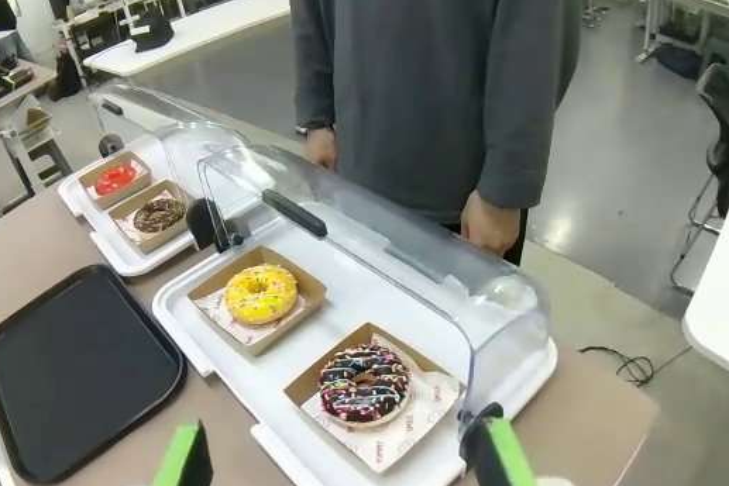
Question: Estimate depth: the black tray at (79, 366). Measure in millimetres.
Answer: 633 millimetres.

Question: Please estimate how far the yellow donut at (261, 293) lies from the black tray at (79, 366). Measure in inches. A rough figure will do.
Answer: It's about 11 inches.

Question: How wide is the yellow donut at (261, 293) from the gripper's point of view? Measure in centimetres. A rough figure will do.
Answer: I'd estimate 9 centimetres.

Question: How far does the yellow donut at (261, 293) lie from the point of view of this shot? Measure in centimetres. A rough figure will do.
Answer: Maybe 62 centimetres.

